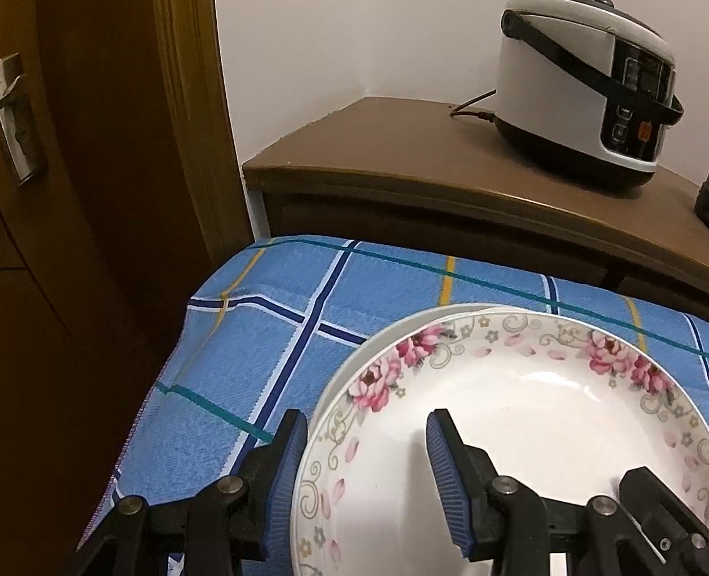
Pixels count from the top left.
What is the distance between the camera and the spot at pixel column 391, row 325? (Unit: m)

About 0.20 m from the camera.

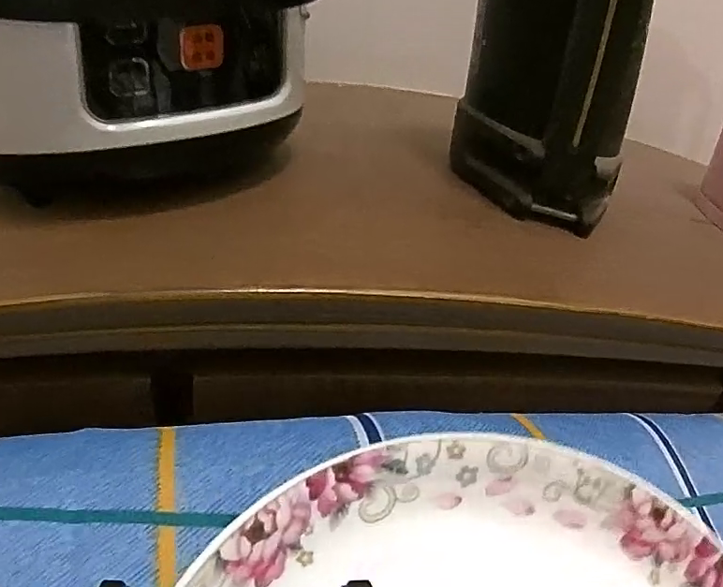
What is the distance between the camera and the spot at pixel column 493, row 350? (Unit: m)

About 0.26 m from the camera.

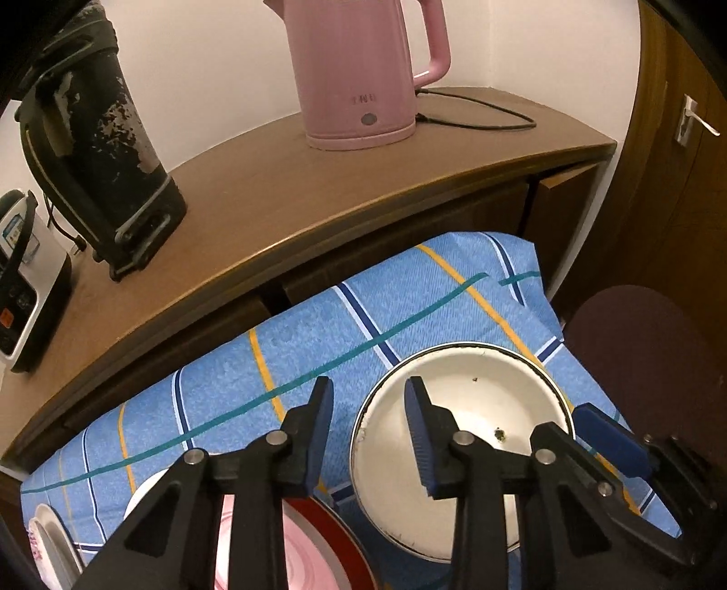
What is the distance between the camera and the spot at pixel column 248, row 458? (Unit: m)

About 0.07 m from the camera.

